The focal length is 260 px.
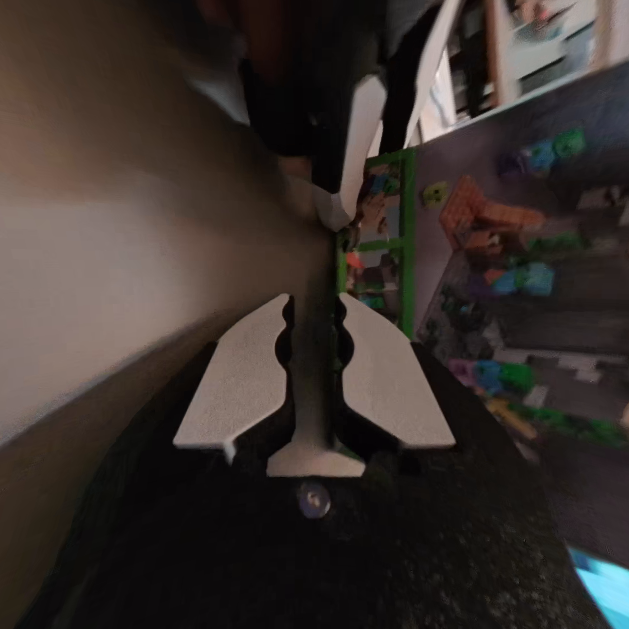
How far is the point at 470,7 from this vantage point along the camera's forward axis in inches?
49.85

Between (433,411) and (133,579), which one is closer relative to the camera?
(133,579)

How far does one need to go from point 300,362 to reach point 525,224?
0.428 feet

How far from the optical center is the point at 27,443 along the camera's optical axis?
3.05 inches

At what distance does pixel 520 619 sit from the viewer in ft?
0.122

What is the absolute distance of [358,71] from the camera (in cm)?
8.1

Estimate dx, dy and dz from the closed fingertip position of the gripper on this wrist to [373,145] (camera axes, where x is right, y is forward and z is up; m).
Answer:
(0.050, 0.081, 0.136)

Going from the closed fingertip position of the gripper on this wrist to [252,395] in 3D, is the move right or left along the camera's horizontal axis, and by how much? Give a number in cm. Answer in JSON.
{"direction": "left", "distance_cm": 1.8}

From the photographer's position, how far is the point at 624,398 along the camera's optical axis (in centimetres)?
9.4

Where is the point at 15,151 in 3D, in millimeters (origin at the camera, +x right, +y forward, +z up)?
(-86, 76, 47)

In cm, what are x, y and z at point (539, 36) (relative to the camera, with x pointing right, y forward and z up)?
(241.1, 282.5, 297.9)

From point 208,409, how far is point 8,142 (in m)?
0.094

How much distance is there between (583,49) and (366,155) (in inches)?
105.74

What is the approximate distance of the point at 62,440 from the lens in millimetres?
83

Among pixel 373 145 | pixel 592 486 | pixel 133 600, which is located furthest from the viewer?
pixel 373 145

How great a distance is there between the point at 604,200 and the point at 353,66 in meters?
0.107

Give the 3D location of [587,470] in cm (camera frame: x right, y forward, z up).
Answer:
(10.2, 9.8, -5.8)

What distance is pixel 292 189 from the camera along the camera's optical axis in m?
0.157

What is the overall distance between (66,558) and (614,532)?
159mm

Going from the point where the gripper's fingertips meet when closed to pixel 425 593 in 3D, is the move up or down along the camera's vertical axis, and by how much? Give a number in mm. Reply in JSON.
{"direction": "down", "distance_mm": 50}

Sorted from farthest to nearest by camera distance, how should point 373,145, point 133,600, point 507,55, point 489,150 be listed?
point 507,55 > point 373,145 > point 489,150 > point 133,600

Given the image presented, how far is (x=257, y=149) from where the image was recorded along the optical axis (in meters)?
0.139

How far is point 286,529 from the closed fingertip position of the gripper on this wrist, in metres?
0.109

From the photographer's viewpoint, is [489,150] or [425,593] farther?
[489,150]

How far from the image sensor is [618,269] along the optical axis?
9.8cm

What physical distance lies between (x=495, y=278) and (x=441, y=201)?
0.050 m
